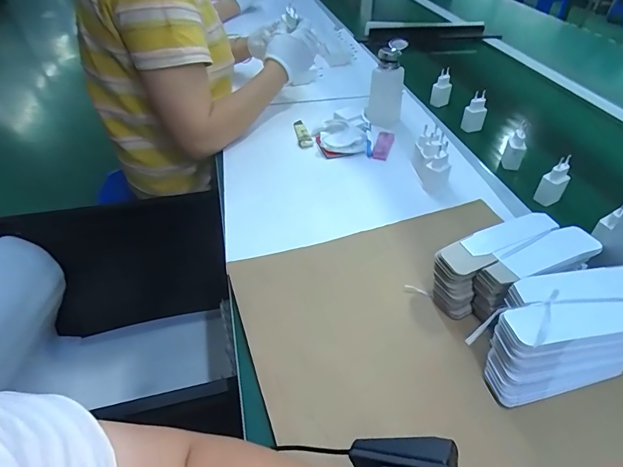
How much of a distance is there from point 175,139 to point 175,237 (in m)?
0.19

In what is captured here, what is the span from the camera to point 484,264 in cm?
39.6

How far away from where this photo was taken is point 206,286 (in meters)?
0.89

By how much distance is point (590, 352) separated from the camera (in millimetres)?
339

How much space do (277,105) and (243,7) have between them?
0.85 meters

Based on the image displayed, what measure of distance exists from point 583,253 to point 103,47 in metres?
0.72

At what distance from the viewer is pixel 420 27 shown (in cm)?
121.9

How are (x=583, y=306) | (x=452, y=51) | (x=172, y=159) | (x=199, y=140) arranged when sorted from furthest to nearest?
(x=452, y=51) → (x=172, y=159) → (x=199, y=140) → (x=583, y=306)

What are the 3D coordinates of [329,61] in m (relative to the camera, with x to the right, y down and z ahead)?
(0.053, -0.475, 1.080)

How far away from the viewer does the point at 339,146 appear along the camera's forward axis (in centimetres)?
68.4

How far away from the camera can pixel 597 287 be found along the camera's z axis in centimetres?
36.2

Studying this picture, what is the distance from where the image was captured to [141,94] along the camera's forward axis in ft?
2.19

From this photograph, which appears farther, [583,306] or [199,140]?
[199,140]

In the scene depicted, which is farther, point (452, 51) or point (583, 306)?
point (452, 51)

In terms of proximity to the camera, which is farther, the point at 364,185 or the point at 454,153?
the point at 364,185

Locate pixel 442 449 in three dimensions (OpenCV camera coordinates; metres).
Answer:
(0.088, 0.145, 0.255)

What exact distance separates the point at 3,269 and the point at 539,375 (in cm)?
78.1

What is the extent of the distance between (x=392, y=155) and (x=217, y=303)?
1.786ft

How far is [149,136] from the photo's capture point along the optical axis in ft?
2.43

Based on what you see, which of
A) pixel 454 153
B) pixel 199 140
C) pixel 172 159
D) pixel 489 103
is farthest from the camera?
pixel 489 103

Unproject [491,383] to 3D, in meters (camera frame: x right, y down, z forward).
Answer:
(0.173, 0.144, 0.362)

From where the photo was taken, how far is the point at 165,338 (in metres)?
0.96

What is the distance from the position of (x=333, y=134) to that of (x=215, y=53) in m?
0.26
